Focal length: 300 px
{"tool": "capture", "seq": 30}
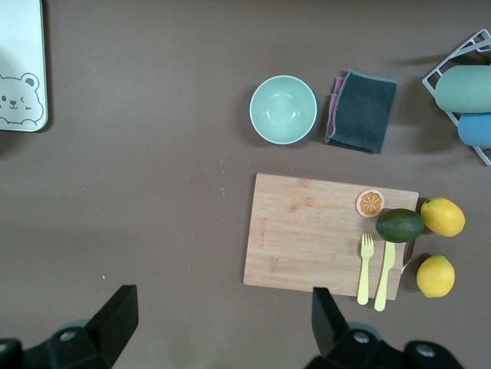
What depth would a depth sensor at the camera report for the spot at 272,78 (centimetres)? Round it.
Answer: About 52 centimetres
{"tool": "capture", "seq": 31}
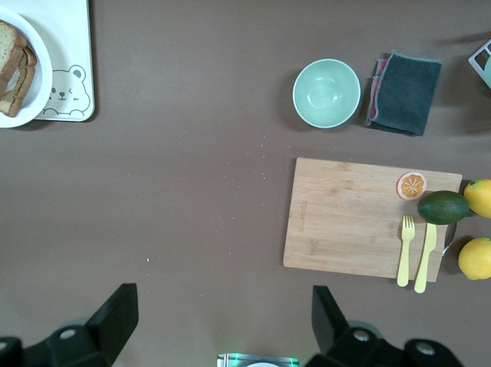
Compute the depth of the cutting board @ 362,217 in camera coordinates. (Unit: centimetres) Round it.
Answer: About 61 centimetres
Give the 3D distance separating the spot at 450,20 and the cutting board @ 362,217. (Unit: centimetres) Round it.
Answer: About 40 centimetres
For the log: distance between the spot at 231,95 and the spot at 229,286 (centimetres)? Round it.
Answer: About 42 centimetres
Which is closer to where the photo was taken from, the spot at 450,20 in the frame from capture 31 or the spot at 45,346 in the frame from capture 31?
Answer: The spot at 45,346 in the frame from capture 31
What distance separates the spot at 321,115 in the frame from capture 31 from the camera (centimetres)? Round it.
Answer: About 57 centimetres
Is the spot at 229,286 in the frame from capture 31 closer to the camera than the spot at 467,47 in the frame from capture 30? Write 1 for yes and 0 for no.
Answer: 0
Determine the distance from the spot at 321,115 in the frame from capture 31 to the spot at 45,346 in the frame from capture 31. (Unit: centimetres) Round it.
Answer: About 55 centimetres
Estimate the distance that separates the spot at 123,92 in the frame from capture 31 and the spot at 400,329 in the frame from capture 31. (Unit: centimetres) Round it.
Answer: About 80 centimetres
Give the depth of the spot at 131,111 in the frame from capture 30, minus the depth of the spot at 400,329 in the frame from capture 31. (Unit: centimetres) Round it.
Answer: -9 centimetres
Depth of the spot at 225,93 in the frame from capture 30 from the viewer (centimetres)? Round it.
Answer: About 58 centimetres
